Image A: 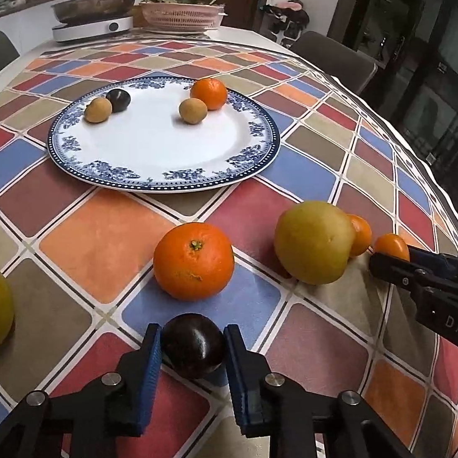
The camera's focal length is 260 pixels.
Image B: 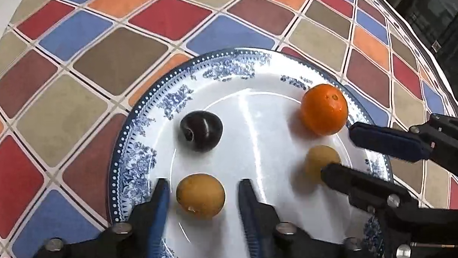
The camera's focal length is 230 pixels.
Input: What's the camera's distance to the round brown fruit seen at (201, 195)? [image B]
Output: The camera is 11 cm from the round brown fruit seen at (201, 195).
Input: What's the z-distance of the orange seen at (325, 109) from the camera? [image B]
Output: It's about 15 cm away.
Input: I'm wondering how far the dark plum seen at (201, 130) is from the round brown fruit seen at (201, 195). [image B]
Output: ~5 cm
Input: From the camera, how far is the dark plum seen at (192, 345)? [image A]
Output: The dark plum seen at (192, 345) sits about 10 cm away.
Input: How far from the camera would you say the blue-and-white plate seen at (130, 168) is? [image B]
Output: That's 14 cm.
